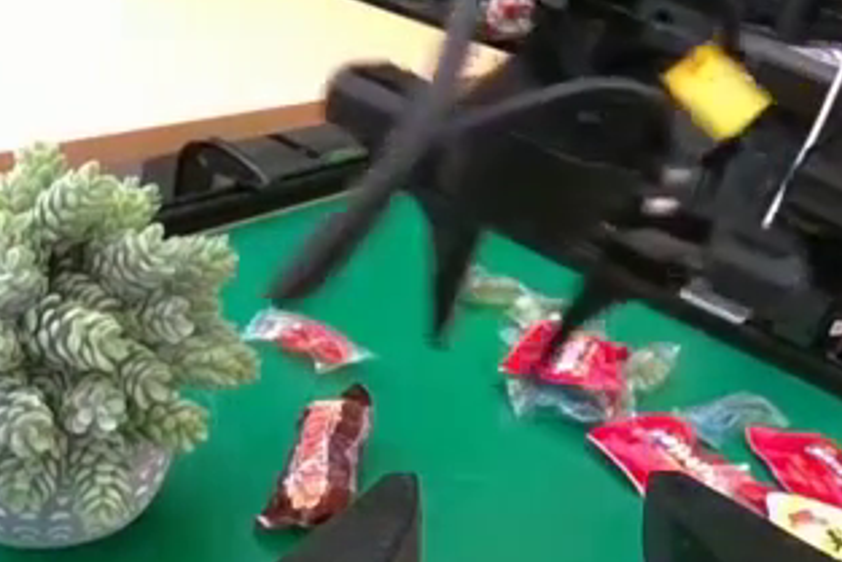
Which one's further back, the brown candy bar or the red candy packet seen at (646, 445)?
the red candy packet
